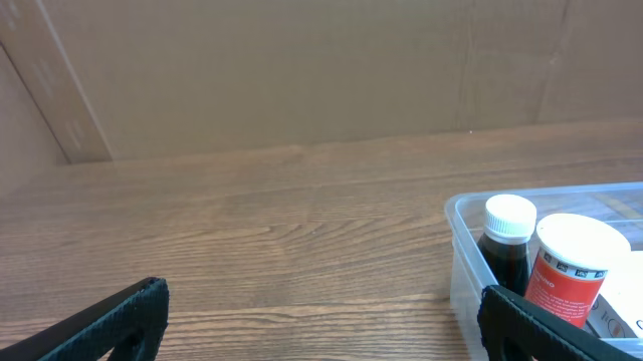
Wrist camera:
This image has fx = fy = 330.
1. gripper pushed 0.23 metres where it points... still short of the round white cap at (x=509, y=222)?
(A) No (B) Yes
(A)
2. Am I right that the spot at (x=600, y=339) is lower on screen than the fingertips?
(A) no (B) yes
(B)
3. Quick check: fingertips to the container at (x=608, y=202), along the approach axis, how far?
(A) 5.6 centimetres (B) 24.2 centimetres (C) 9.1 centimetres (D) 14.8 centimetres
(D)
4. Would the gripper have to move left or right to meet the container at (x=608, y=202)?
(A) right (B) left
(A)
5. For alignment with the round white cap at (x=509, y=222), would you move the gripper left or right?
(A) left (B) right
(B)
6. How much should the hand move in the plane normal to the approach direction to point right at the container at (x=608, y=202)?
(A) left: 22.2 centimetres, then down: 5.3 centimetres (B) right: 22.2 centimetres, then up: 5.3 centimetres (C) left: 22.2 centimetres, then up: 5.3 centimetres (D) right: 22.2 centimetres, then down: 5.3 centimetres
(D)
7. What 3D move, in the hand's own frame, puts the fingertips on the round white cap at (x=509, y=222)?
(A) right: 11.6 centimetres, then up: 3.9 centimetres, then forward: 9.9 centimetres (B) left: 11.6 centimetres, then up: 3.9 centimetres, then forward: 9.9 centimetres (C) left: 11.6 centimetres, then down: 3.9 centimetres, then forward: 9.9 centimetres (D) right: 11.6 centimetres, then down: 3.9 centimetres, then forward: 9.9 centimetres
(D)
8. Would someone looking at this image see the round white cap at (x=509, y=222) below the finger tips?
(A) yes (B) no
(B)
